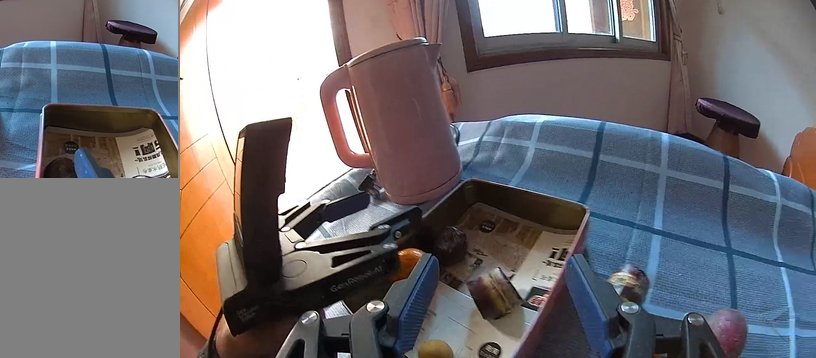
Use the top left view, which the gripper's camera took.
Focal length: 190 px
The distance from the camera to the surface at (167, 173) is 19.9cm.
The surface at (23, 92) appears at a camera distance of 30.7cm.
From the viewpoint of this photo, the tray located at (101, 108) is 22.8cm away.
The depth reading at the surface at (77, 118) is 22.9cm.
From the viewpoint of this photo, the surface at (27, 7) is 132.7cm away.
